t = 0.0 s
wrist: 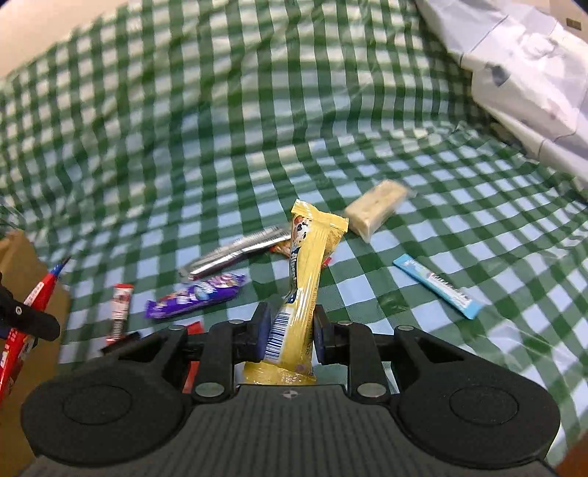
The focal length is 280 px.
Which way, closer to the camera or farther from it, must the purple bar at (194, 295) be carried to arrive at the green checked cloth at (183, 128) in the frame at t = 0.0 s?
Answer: farther
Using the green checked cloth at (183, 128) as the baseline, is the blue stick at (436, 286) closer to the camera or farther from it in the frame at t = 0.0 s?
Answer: closer
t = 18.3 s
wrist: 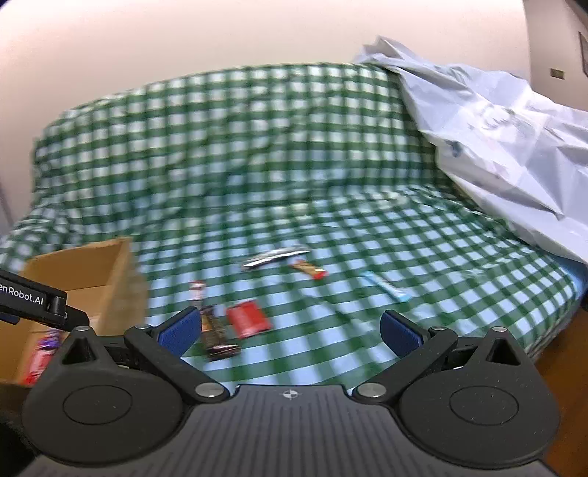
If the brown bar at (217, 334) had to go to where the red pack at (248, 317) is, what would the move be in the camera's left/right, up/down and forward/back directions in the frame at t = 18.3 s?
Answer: 0.045 m to the right / 0.018 m up / 0.043 m forward
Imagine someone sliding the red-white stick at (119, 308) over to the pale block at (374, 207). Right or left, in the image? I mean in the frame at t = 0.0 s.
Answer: right
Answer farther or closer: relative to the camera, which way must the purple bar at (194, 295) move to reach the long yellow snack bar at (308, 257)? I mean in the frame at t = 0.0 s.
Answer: closer
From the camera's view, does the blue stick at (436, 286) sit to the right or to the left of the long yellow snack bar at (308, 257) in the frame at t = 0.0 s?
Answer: right
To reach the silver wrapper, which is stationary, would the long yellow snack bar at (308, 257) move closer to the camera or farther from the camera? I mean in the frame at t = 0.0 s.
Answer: farther
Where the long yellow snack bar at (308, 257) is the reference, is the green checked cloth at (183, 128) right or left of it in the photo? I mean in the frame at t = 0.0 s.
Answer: left
